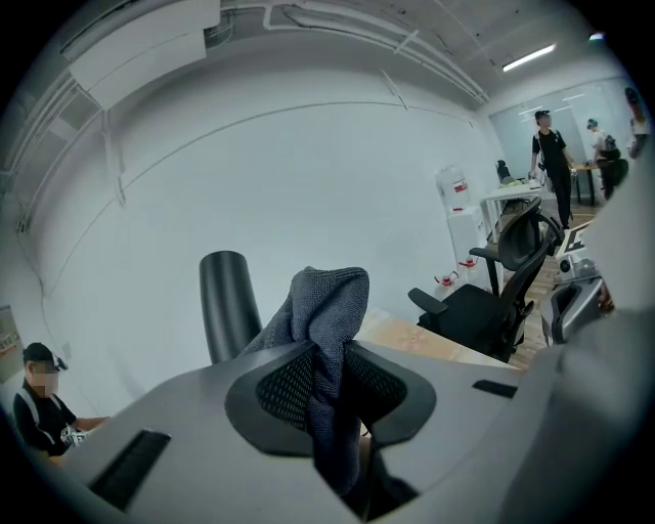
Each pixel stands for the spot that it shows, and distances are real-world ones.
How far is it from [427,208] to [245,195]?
4.855 feet

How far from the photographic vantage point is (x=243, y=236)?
2.590ft

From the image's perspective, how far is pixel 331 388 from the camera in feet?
0.306

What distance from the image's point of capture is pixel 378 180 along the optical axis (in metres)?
1.046

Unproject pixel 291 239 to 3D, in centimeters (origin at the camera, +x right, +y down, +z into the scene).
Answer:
(-20.1, -13.9, 87.5)

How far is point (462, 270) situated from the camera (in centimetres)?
106.5

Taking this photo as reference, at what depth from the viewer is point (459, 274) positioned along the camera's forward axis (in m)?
1.023

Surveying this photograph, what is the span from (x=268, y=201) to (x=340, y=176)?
19.54 inches

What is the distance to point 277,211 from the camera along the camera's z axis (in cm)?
84.1

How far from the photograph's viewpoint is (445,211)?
1.340 metres

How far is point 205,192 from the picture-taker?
69.8 cm

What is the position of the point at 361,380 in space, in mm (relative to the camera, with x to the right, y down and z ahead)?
(22, 71, 79)

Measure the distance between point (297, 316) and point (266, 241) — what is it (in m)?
0.810

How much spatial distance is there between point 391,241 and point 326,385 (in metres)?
1.156

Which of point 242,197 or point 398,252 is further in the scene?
point 398,252

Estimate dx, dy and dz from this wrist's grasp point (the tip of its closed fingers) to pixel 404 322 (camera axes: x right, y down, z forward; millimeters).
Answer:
(332, 202, 492)

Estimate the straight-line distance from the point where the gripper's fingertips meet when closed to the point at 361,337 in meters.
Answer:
0.621

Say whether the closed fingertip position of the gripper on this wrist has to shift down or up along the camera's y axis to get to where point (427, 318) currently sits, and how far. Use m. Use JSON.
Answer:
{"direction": "down", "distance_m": 0.293}

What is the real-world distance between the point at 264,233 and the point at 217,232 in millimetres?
266

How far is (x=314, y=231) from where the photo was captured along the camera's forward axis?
91.7 cm

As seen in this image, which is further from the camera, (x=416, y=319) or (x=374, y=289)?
(x=416, y=319)

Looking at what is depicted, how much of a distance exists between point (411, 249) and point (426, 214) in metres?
0.394

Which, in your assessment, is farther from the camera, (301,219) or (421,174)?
(421,174)

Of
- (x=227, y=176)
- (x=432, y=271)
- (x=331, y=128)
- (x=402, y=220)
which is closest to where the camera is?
(x=227, y=176)

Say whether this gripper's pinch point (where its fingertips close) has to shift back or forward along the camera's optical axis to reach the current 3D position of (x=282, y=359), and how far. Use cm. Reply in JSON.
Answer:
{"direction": "back", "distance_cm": 3.4}

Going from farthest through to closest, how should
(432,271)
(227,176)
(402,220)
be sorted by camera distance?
(432,271), (402,220), (227,176)

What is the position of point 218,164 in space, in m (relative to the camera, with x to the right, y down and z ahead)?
(-0.629, -0.585, 0.704)
